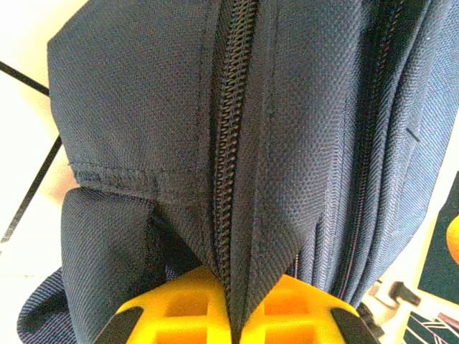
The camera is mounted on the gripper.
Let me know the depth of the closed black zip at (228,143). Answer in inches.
2.6

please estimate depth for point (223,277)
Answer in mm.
69

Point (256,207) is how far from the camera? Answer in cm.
6.1

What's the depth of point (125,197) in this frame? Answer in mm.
81

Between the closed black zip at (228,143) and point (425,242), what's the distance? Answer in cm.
80.2

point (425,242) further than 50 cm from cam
yep

